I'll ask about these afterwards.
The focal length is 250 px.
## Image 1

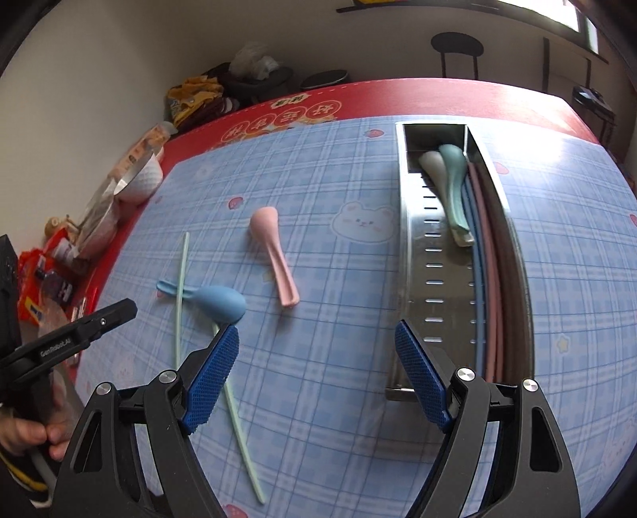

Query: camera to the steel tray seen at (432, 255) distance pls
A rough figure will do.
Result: 20 centimetres
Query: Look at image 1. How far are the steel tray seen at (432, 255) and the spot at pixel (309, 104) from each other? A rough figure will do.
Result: 43 centimetres
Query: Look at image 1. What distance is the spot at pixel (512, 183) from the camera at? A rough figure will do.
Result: 20 centimetres
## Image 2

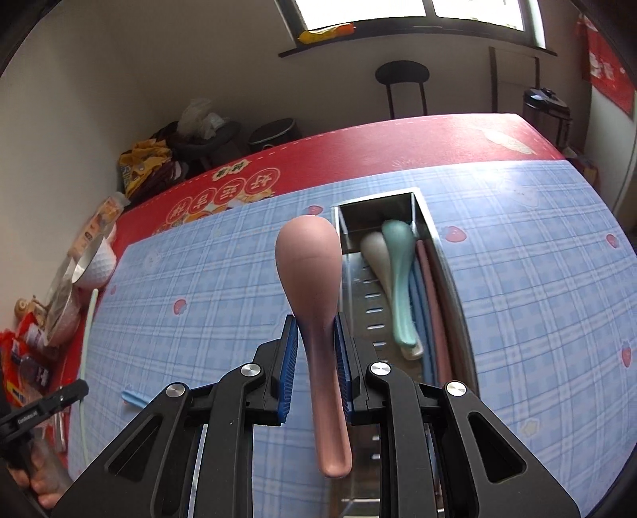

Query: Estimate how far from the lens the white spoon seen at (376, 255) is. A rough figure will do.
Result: 23 centimetres
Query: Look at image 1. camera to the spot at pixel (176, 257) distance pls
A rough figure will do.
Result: 31 centimetres
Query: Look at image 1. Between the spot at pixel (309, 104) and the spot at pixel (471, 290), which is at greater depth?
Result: The spot at pixel (309, 104)
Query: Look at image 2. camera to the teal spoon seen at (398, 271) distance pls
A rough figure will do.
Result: 21 centimetres
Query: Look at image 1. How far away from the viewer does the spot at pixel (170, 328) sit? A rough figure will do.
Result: 25 centimetres
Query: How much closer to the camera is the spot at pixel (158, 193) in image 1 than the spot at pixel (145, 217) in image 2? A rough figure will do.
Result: 8 centimetres
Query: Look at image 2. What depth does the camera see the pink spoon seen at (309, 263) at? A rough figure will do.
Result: 11 centimetres
